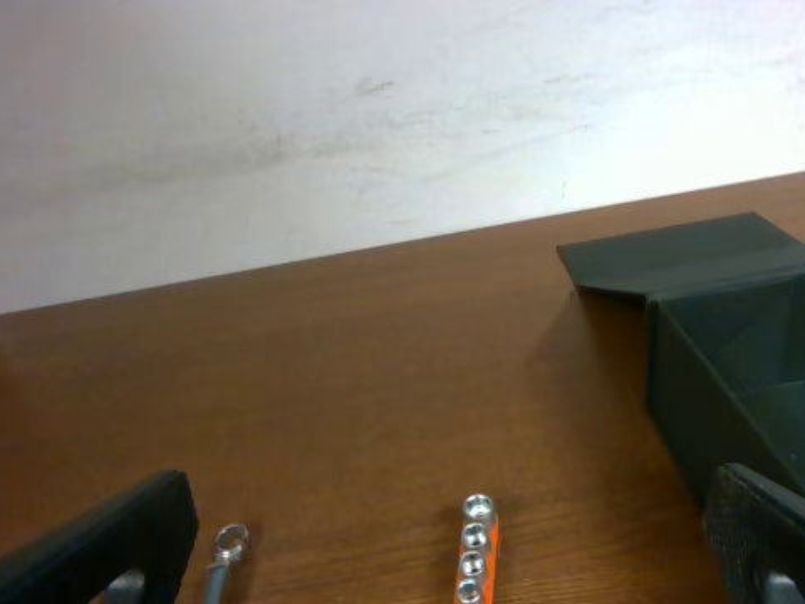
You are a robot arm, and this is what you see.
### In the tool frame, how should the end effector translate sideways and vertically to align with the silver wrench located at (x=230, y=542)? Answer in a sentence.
Move the gripper 12.5 cm left and 18.0 cm down.

